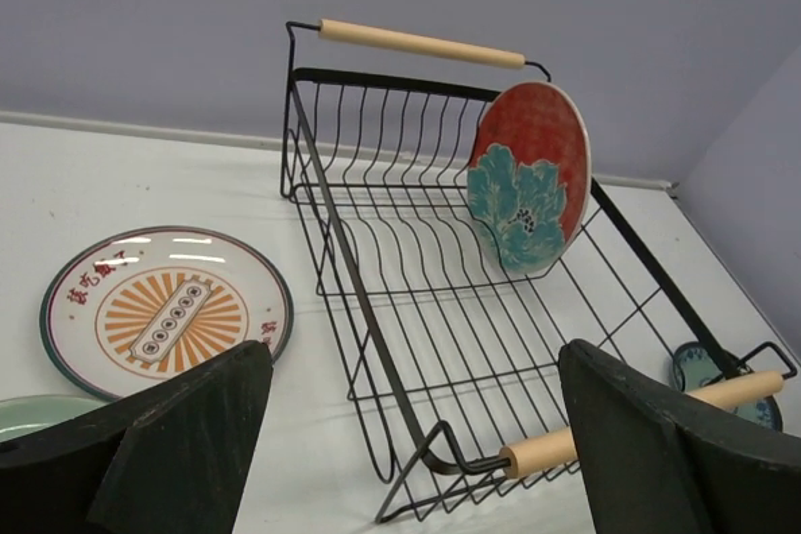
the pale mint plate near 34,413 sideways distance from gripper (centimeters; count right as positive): -28.1
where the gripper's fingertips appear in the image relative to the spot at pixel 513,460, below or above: above
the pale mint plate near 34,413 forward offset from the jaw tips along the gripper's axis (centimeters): 8.7
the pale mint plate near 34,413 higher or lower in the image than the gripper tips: lower
